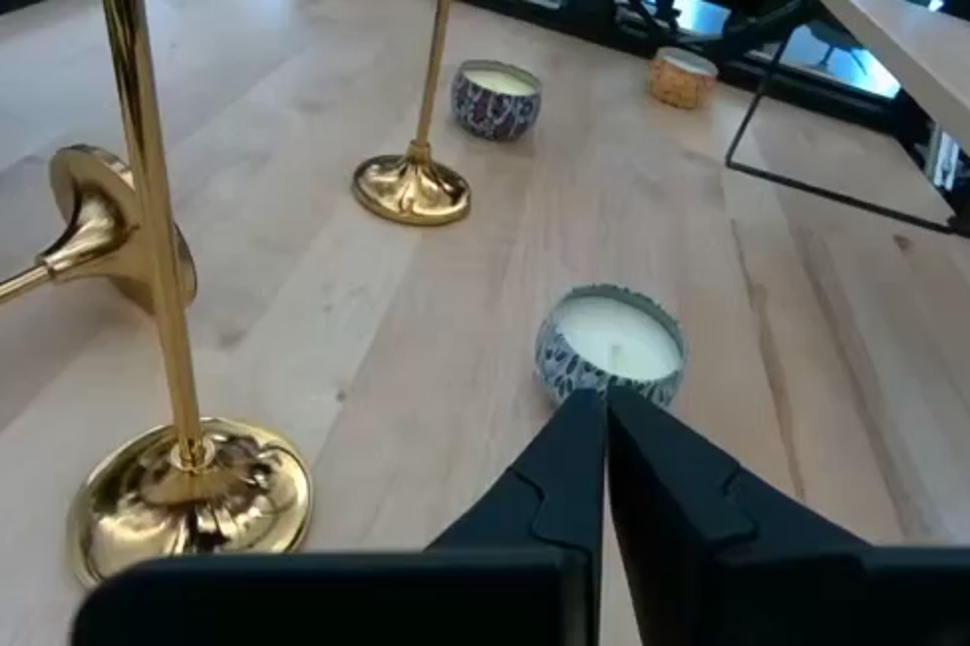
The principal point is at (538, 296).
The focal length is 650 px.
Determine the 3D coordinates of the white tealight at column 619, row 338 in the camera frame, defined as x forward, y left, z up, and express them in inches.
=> [10.6, -1.3, -0.7]
